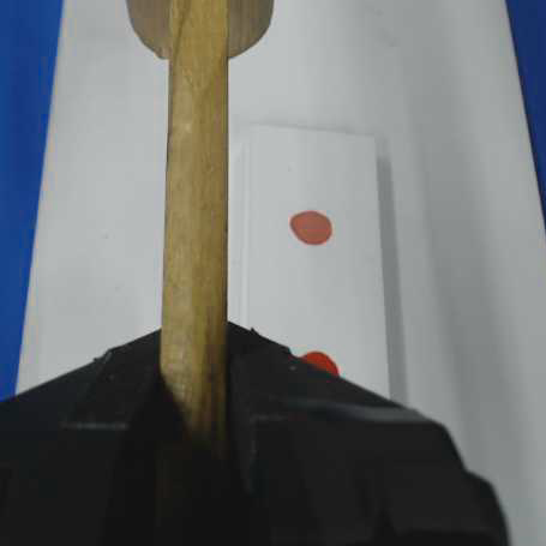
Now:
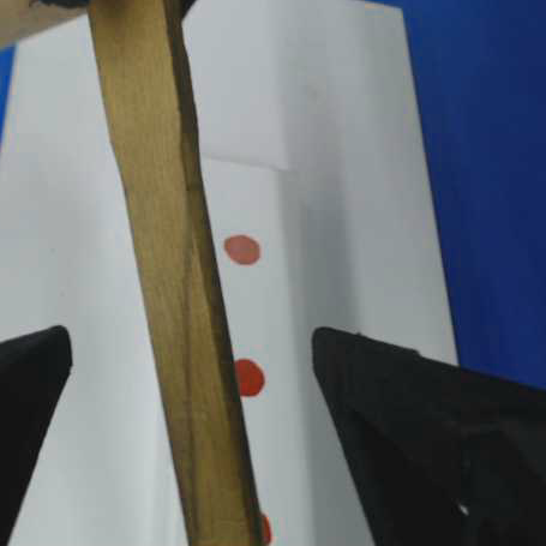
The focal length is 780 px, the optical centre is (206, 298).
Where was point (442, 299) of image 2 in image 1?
[543, 271]
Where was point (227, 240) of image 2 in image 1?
[295, 217]
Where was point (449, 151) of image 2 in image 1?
out of view
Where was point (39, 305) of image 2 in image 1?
[93, 297]
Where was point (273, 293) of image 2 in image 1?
[346, 275]
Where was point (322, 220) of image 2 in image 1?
[403, 187]
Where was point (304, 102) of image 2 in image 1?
[381, 53]
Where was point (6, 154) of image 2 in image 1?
[57, 134]
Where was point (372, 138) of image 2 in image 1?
[461, 89]
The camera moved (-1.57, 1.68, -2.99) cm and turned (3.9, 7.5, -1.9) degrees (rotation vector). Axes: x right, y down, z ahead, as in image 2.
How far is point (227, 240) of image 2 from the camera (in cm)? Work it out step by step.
Match in image 1: (295, 217)
Lens distortion: small
Without the rotation = (295, 217) rotated by (-3.9, -7.5, 1.9) degrees = (194, 272)
Disparity in x = 194 - 227 = -33 px
Pixels from centre = 194 - 206 = -12 px
Depth = (focal length · move right - pixels from centre · move ahead) / disparity = (780 · (-1.57) - (-12) · (-2.99)) / (-33) = (-1224.6 - 35.88) / (-33) = -1260.48 / (-33) = 38.2 cm
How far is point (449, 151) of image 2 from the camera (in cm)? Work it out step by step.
Match in image 1: out of view, so can't triangulate
Depth ≈ 45.0 cm
